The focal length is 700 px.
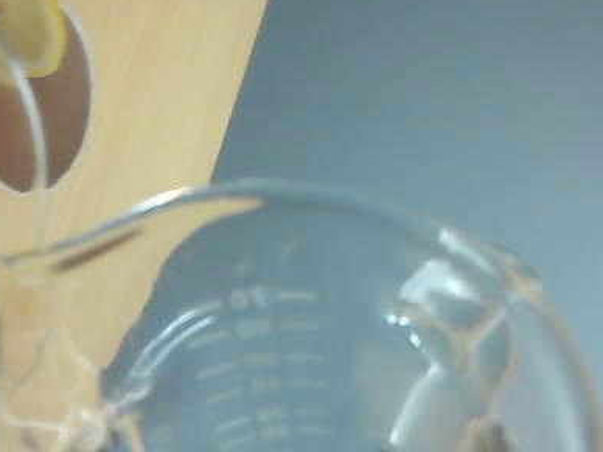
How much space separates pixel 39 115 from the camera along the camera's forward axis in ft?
1.007

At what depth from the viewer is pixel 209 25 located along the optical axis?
2.105ft

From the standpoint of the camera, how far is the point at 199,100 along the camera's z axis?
651mm

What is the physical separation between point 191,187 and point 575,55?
59.82 inches

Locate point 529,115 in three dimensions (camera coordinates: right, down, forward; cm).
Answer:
(59.5, -28.8, 179.3)

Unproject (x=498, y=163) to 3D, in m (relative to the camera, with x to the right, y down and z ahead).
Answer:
(0.497, -0.156, 1.749)

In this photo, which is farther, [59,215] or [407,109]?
[407,109]

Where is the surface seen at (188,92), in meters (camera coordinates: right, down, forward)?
(-0.099, -0.118, 0.626)

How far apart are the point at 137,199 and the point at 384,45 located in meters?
1.557

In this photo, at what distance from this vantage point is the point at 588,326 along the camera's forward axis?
5.049 feet

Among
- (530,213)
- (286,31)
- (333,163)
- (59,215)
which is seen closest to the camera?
(59,215)

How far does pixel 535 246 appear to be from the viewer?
1639 mm

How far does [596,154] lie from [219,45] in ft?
4.305

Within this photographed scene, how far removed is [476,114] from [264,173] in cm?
58.3

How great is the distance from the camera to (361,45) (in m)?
2.014

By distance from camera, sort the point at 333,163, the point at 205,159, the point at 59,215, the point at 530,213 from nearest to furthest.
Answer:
the point at 59,215 < the point at 205,159 < the point at 530,213 < the point at 333,163

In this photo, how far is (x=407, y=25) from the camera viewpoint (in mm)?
2016

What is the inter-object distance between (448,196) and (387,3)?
69.0 centimetres

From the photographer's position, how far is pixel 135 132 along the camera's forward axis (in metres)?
0.550

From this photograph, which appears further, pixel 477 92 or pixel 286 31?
pixel 286 31

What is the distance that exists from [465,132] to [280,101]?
52.7 cm

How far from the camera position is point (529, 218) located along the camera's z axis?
1.670m

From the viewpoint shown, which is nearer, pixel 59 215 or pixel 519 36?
pixel 59 215
